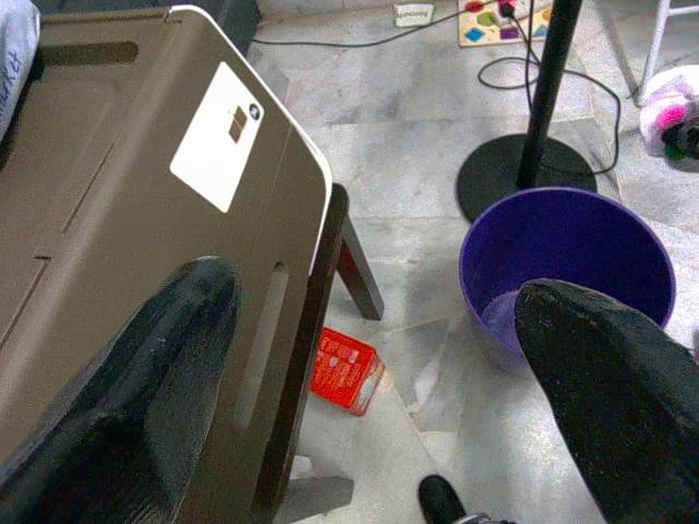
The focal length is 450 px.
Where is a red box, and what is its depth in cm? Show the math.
Position in the image: (347, 371)
Edge pixels: (331, 400), (357, 340)
Size in the image = sqrt((357 - 331)^2 + (400 - 340)^2) = 65 px
True size: about 10.9 cm
Distance = focal length * true size / size in the image = 450 * 10.9 / 65 = 75.5 cm
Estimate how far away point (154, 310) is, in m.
0.073
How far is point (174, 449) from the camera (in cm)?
6.9
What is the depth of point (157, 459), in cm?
6.5
